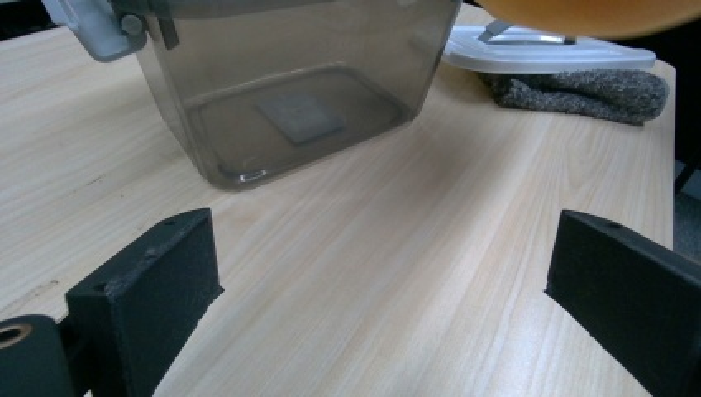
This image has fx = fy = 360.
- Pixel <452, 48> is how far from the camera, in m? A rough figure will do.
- around 0.36 metres
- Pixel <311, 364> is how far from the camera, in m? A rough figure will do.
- around 0.17 metres
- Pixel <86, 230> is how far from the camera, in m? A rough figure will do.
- around 0.21 metres
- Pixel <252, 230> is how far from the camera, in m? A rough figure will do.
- around 0.22 metres
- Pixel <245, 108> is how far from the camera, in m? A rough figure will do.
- around 0.20 metres
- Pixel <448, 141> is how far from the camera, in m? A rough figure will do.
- around 0.31 metres
